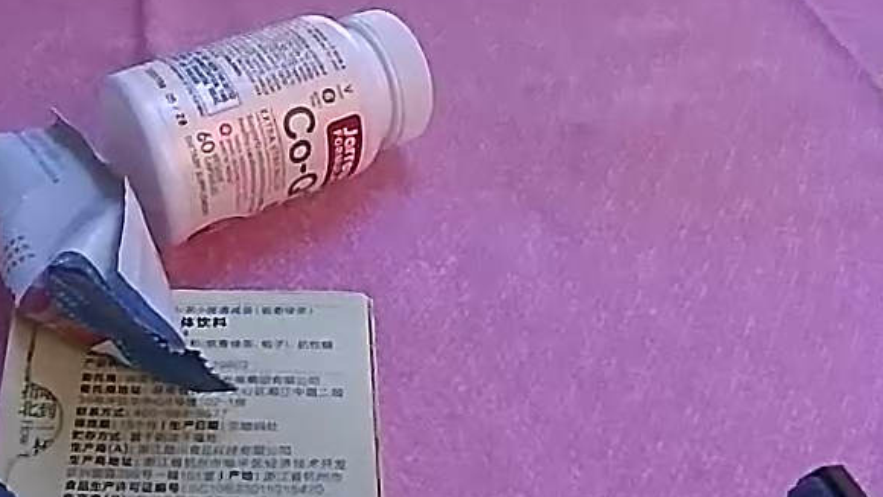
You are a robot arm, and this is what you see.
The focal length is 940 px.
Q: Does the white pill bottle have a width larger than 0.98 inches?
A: yes
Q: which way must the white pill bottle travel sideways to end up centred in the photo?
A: right
